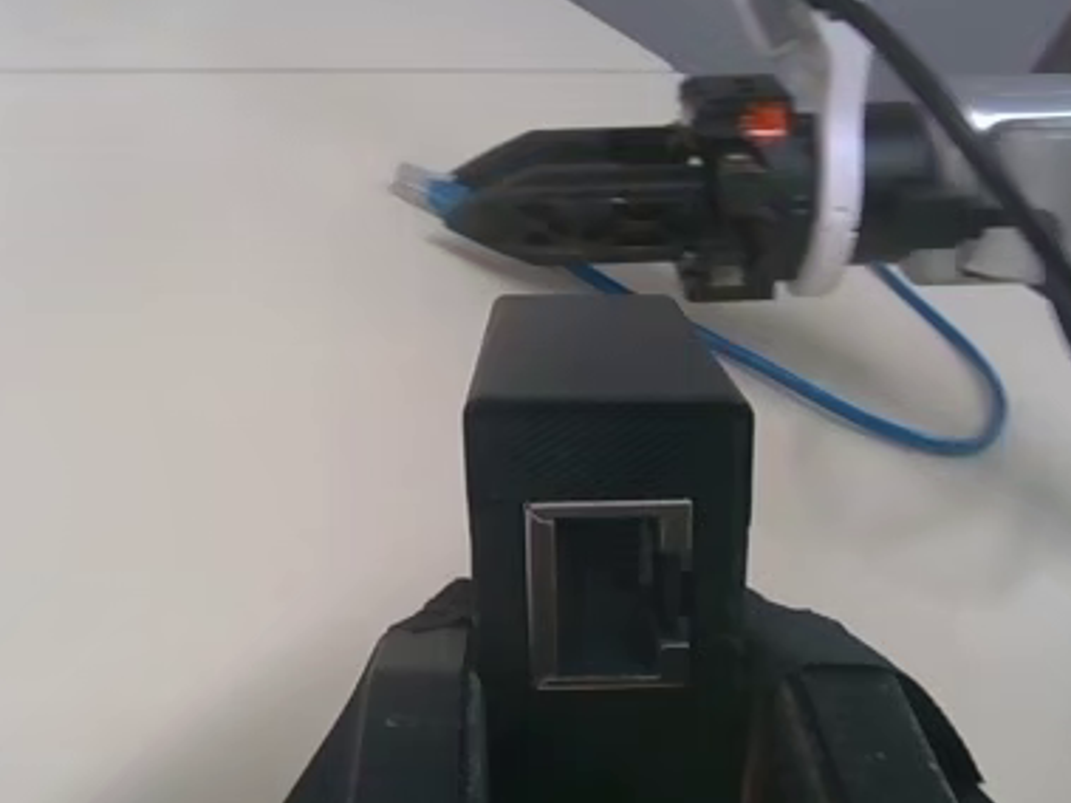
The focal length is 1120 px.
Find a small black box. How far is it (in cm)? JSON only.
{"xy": [606, 428], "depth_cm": 7.7}
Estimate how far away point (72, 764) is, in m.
0.155
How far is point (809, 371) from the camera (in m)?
0.376
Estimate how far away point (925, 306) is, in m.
0.469
